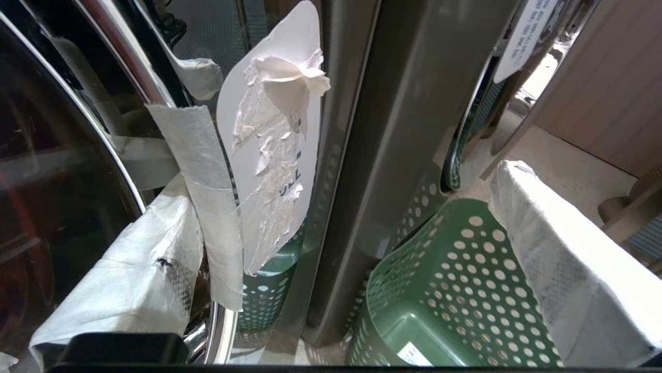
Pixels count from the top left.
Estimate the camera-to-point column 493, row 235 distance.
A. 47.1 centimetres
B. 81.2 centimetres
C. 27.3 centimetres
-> A. 47.1 centimetres
